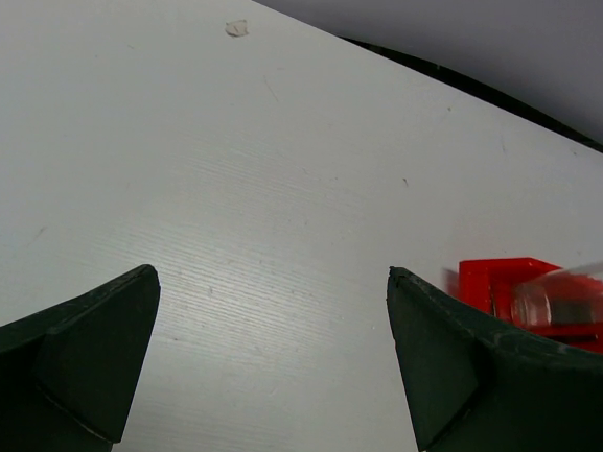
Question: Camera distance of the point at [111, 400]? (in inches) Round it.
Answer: 4

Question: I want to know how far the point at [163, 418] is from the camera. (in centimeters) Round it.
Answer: 33

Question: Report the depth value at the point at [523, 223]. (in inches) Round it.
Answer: 21

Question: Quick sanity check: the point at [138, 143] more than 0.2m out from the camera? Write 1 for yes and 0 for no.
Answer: 1

